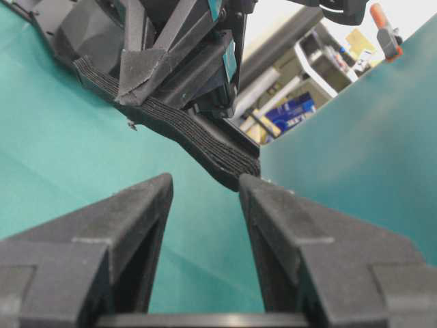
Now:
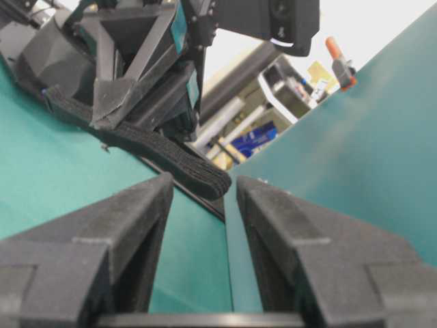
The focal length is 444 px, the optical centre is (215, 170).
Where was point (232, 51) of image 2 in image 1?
[268, 19]
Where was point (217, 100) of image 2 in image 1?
[252, 70]
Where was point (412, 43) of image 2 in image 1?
out of view
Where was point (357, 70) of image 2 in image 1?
[404, 39]
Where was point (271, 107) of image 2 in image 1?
[308, 78]
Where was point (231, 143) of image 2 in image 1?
[265, 115]
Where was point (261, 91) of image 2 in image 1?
[297, 61]
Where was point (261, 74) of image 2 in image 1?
[297, 42]
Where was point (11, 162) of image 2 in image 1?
[52, 138]
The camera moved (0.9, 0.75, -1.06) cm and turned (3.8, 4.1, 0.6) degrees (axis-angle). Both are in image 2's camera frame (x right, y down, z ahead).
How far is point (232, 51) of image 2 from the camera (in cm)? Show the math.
In image 1: (268, 19)
Lens distortion: small
Without the rotation = (268, 19) rotated by (-3.8, -4.1, -0.6) degrees = (234, 52)
Disparity in x = 234 - 232 = 2 px, too small to triangulate
Depth ≈ 234.2 cm
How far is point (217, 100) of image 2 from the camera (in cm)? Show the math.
In image 1: (252, 70)
Lens distortion: small
Without the rotation = (252, 70) rotated by (-3.8, -4.1, -0.6) degrees = (219, 101)
Disparity in x = 219 - 217 = 2 px, too small to triangulate
Depth ≈ 242.0 cm
